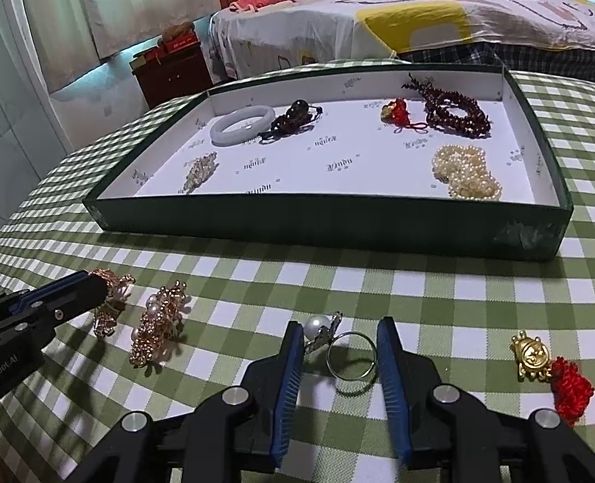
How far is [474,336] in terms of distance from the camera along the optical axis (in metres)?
0.12

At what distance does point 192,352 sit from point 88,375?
0.07m

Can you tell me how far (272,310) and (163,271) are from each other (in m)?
0.09

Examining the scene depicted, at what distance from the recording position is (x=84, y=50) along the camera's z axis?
66.93 inches

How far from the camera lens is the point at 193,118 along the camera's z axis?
1.176ft

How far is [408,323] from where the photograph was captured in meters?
0.14

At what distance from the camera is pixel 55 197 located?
39.8 cm

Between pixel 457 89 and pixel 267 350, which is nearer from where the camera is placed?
pixel 267 350

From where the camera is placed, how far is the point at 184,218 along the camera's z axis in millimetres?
205

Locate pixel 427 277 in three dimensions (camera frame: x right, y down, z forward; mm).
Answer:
(60, 17, 148)

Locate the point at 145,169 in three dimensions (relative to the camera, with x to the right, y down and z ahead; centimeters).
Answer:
(-15.0, -7.0, 30.4)

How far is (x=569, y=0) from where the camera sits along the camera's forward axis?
2.316 feet

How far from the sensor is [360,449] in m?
0.10

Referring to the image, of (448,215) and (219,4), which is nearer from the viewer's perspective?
(448,215)

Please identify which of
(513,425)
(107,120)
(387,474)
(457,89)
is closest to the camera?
(513,425)

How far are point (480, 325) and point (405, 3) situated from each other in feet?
2.00

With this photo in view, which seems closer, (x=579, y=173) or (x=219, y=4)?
(x=579, y=173)

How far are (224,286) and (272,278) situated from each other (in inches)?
1.07

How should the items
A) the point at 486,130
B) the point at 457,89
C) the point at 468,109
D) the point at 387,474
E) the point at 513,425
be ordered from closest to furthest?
1. the point at 513,425
2. the point at 387,474
3. the point at 486,130
4. the point at 468,109
5. the point at 457,89

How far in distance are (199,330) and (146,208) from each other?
98mm

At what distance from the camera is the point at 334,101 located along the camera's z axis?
324mm

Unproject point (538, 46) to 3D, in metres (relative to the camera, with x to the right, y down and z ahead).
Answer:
(0.515, -0.444, 0.515)

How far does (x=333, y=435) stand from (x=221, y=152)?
10.26 inches
